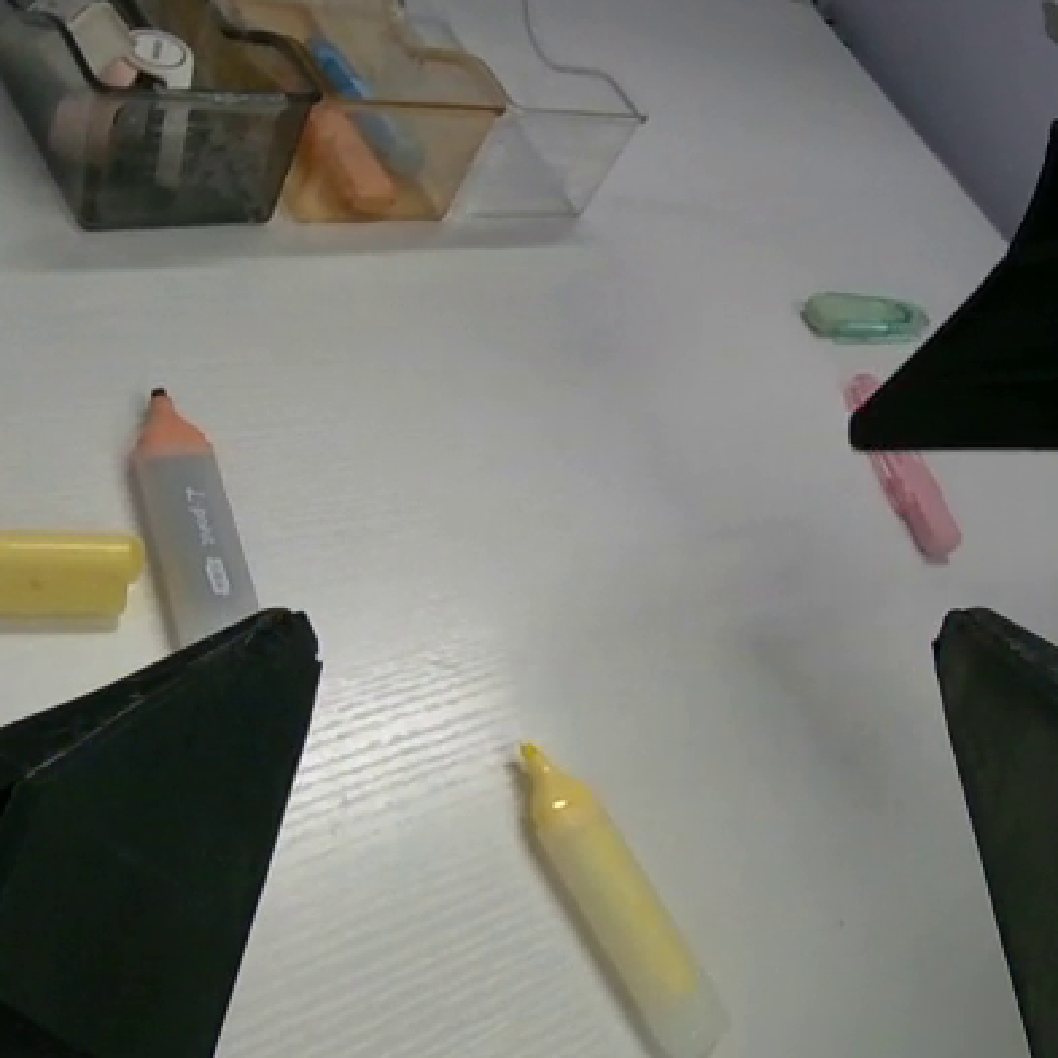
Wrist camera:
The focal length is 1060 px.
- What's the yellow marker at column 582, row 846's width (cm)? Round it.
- 2 cm
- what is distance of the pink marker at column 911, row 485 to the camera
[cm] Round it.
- 52 cm
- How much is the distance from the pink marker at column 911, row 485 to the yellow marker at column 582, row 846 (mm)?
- 272 mm
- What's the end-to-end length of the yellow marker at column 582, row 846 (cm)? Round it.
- 11 cm
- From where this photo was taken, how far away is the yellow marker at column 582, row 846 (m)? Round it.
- 0.32 m
